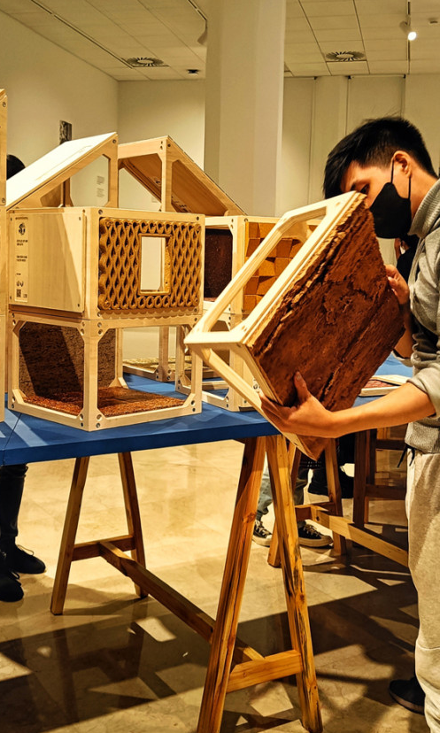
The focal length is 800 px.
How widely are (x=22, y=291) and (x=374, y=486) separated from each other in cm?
202

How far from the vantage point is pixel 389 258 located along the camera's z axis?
39.9ft

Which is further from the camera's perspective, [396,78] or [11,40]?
[396,78]

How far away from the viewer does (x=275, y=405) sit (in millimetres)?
1502

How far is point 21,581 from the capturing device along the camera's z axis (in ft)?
11.2

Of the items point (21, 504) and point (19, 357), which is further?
point (21, 504)

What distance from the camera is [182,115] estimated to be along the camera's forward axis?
508 inches

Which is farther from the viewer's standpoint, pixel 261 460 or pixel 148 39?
pixel 148 39

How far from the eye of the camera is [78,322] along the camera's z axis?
213 cm

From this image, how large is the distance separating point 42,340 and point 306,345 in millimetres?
1245

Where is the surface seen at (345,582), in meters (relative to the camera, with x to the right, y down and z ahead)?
(0.55, 0.94, 3.50)

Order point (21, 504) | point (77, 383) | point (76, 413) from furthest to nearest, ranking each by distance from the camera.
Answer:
point (21, 504) > point (77, 383) > point (76, 413)

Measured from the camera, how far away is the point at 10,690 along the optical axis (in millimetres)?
2565

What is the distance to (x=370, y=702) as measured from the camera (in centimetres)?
256

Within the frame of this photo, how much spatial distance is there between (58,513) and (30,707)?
1.81 meters

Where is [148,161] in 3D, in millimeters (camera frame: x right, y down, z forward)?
(-233, -665, 2583)

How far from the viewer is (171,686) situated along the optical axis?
2.63m

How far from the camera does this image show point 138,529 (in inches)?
127

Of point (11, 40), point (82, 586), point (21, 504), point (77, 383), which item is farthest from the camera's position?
point (11, 40)

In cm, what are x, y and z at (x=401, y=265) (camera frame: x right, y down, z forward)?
(46, -26, 201)

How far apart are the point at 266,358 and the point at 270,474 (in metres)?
1.04

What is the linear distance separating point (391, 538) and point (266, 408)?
2712 mm

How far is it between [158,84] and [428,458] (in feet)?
40.2
